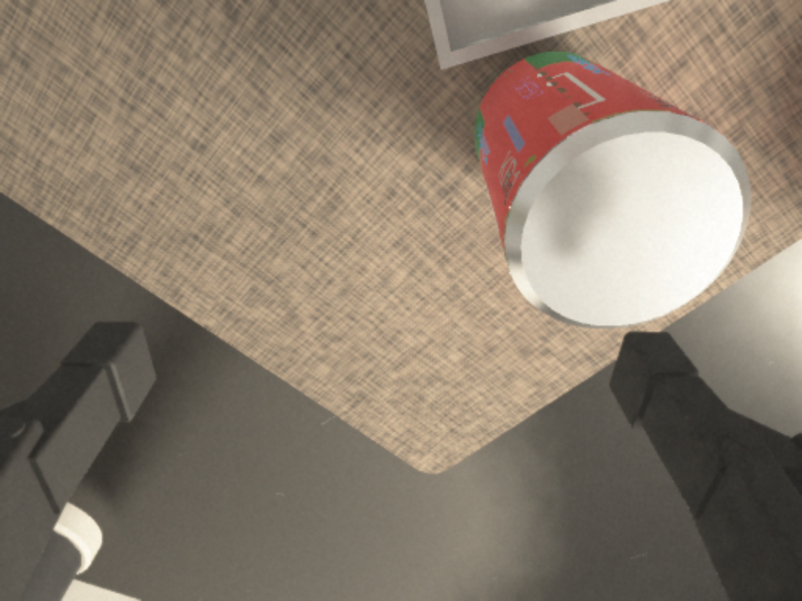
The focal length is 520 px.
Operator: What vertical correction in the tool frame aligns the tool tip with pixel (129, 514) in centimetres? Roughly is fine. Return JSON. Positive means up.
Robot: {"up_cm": -29}
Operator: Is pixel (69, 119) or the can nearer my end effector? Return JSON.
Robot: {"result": "can"}
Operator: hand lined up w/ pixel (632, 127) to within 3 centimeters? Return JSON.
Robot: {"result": false}
